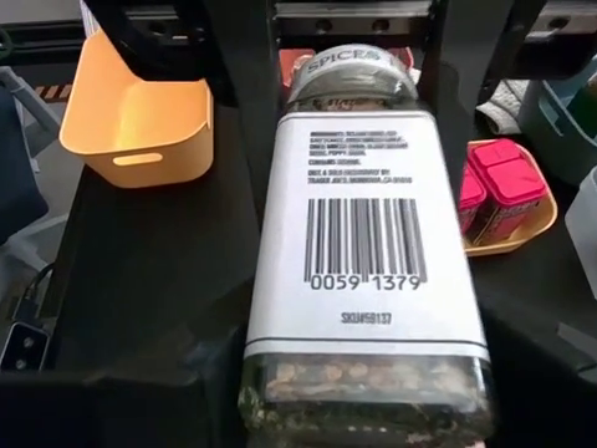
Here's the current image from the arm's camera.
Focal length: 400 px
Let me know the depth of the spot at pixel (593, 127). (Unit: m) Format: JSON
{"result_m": 0.406}
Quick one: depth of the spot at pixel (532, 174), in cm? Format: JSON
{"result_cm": 33.6}
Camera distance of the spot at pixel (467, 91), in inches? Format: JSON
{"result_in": 4.5}
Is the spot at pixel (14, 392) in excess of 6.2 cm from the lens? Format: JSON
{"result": false}
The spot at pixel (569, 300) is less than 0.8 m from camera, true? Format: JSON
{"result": true}
